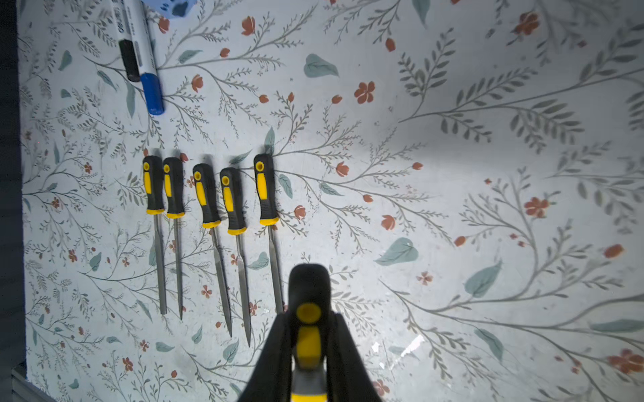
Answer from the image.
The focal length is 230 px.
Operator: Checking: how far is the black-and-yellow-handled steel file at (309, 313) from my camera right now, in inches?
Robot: 2.9 inches
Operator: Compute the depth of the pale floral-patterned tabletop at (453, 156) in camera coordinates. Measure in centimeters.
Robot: 16.9 centimeters
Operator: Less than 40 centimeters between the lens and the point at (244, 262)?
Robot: yes
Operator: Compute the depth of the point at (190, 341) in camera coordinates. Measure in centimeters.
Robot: 26.5 centimeters
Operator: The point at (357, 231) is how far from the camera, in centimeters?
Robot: 19.5 centimeters
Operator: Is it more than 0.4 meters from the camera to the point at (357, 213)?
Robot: no
